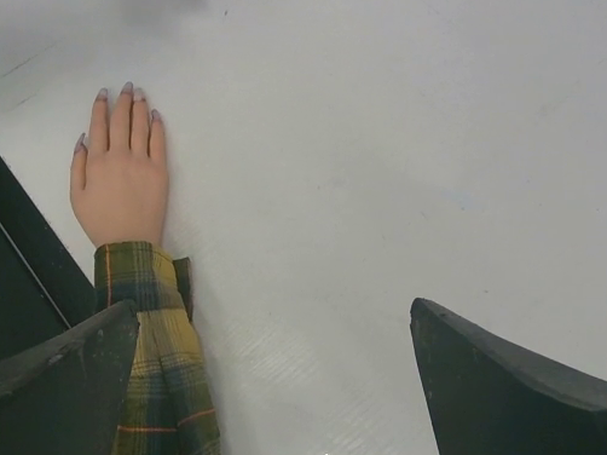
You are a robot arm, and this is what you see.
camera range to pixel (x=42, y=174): 43.5 cm
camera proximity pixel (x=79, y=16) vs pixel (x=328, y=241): Pixel (x=328, y=241)
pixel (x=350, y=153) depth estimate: 45.4 cm
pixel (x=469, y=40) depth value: 50.5 cm
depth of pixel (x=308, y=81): 48.1 cm
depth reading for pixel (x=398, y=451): 35.9 cm
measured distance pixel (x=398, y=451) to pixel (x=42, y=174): 39.8 cm
